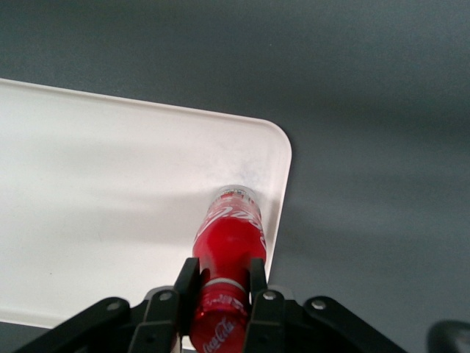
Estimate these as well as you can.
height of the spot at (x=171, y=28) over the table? Approximately 0.0 centimetres
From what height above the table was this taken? Approximately 29.0 centimetres
